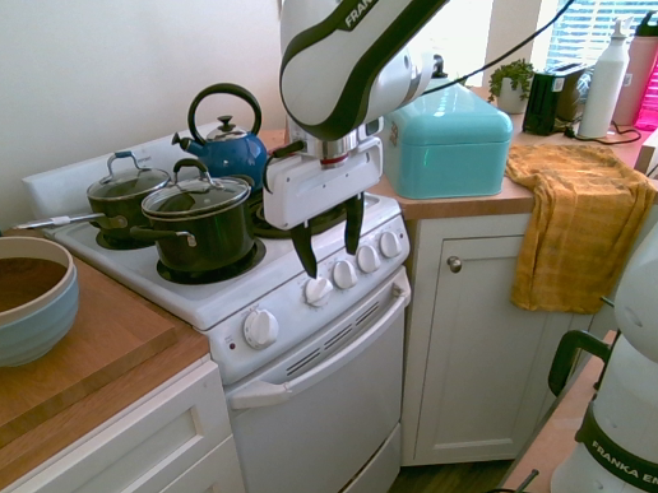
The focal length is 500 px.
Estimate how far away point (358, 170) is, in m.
0.693
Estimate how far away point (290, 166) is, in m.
0.614
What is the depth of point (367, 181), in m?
0.715
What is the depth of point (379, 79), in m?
0.477
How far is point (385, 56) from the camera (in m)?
0.428
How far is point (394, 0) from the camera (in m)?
0.399
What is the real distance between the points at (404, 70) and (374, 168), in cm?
21.3
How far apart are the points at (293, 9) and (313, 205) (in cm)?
22.2
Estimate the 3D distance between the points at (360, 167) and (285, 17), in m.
0.213
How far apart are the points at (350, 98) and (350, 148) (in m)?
0.171
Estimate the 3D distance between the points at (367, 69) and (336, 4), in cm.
14.9
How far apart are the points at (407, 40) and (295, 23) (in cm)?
18.0
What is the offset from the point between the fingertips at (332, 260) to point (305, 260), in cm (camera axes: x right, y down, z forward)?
-4.1, 0.4, -3.9
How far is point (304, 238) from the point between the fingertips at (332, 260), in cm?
8.8
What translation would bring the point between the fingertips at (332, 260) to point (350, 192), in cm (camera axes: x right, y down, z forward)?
2.0, -8.8, -5.5
